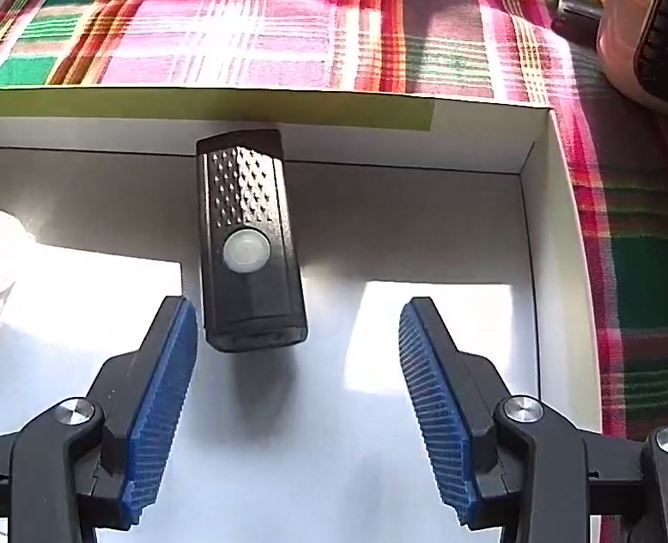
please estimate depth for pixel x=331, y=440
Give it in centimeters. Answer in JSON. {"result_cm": 14.3}
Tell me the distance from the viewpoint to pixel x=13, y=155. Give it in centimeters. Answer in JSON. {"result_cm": 18.4}
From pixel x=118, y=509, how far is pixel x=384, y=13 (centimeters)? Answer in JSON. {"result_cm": 22.2}
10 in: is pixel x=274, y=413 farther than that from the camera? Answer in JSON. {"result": false}
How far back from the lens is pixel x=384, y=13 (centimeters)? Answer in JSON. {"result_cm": 21.9}
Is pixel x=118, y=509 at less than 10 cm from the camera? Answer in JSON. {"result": true}
